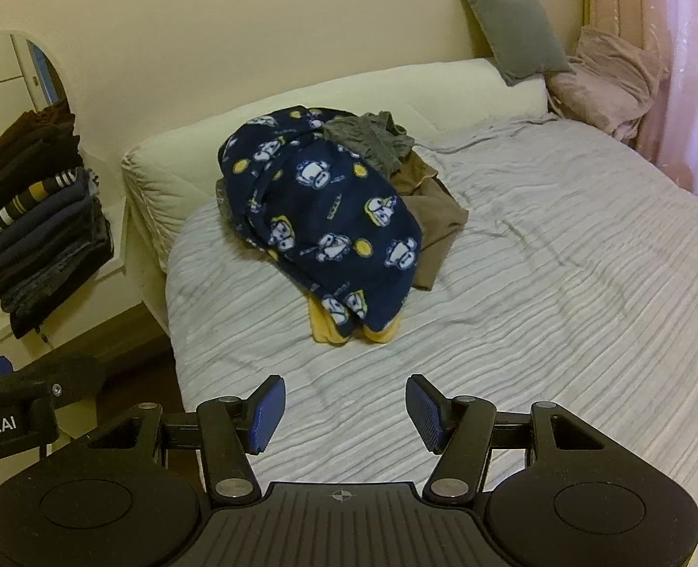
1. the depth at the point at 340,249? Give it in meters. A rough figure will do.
0.58 meters
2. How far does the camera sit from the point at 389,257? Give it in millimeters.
573 millimeters
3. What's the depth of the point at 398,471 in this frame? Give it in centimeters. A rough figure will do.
42 centimeters
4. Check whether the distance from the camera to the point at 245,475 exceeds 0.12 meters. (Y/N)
N
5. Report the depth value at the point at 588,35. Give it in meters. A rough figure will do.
1.06 meters
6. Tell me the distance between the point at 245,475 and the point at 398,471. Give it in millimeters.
419 millimeters
